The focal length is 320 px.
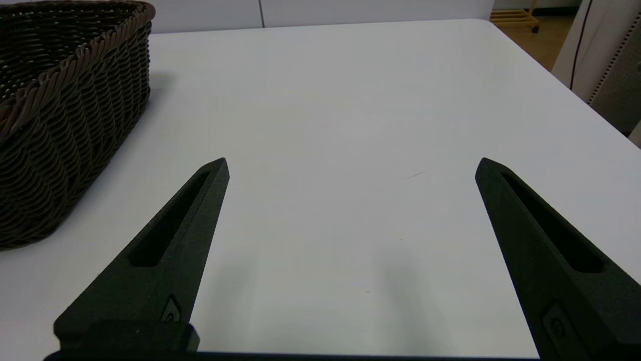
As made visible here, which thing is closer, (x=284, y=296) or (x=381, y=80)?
(x=284, y=296)

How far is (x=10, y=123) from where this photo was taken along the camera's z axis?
6.67 inches

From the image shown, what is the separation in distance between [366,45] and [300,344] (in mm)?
434

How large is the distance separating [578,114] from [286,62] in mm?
354

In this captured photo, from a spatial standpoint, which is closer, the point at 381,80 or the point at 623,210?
the point at 623,210

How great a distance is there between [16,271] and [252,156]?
0.188 meters

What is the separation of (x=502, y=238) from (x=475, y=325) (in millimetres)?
103

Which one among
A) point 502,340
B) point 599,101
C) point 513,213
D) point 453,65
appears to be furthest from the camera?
point 599,101

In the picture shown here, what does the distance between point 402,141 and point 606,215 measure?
16.6 cm

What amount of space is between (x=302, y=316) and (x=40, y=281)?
18.0cm

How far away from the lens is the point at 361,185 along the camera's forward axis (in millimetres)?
272

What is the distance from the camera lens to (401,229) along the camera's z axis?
237 mm

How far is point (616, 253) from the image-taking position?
218 millimetres

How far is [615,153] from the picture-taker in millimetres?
290

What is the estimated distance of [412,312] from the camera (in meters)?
0.195

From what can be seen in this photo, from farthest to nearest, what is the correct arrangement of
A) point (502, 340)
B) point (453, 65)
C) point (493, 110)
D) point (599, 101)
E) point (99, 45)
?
1. point (599, 101)
2. point (453, 65)
3. point (493, 110)
4. point (99, 45)
5. point (502, 340)

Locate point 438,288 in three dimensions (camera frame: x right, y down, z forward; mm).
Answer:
(75, 67, 205)

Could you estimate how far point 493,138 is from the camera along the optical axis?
1.024 ft

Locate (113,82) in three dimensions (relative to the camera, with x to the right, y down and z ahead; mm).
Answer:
(-178, -85, 275)

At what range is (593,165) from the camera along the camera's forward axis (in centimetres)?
27.9

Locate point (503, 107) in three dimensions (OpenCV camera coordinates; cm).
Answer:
(19.9, -8.2, 35.1)

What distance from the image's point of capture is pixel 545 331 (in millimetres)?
89
